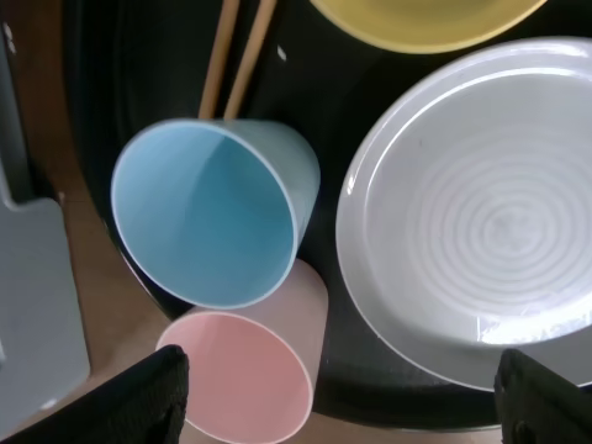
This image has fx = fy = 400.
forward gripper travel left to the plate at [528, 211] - 12.2 cm
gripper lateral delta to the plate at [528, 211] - right 9.9 cm
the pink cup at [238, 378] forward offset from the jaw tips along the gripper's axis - 8.4 cm
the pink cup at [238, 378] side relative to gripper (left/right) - left
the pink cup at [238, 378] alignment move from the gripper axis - left 5.3 cm, down 9.0 cm
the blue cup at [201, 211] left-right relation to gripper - left
